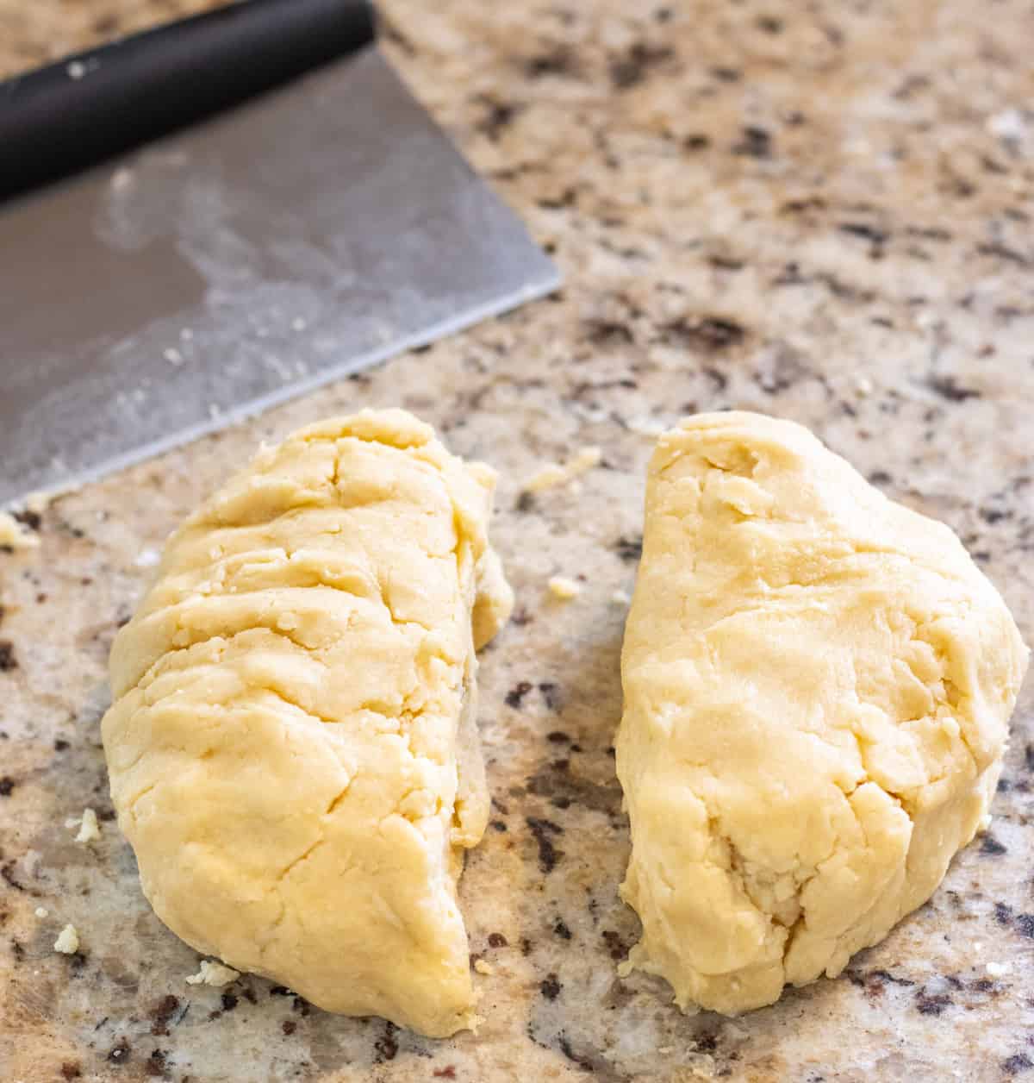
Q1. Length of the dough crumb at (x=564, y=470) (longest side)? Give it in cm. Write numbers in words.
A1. Two centimetres.

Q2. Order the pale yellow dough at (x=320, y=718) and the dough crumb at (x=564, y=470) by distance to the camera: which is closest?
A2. The pale yellow dough.

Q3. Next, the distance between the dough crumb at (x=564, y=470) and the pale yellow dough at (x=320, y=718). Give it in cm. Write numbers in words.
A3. Ten centimetres.

